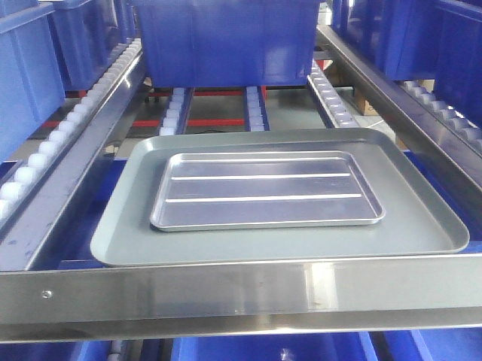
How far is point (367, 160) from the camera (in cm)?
48.4
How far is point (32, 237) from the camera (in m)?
0.348
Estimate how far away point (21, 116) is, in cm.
55.0
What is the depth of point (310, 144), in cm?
52.3
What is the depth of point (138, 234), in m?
0.369
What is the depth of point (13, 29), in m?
0.526
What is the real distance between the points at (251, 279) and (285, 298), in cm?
4.2
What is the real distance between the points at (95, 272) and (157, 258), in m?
0.055
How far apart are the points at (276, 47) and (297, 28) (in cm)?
5.1
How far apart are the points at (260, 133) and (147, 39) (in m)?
0.337
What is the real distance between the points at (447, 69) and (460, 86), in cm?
4.9
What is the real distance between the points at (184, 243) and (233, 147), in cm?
20.8
